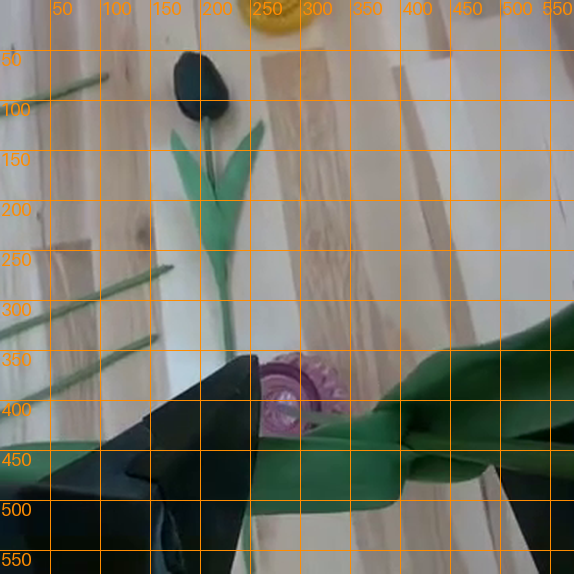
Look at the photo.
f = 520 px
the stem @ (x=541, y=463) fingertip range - 1.6 inches
